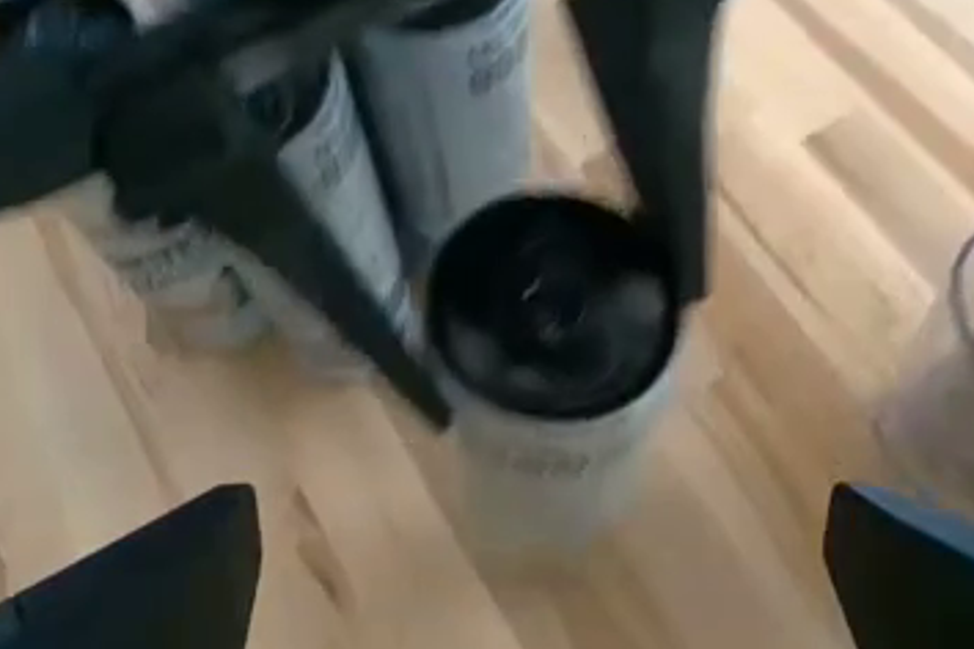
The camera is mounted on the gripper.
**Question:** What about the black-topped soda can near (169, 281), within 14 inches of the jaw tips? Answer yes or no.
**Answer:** Yes

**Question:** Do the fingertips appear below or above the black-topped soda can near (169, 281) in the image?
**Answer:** Below

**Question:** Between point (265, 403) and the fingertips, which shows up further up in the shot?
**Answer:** Point (265, 403)

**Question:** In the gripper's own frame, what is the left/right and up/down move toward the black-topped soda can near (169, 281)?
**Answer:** Left by 4.8 inches, then down by 1.2 inches

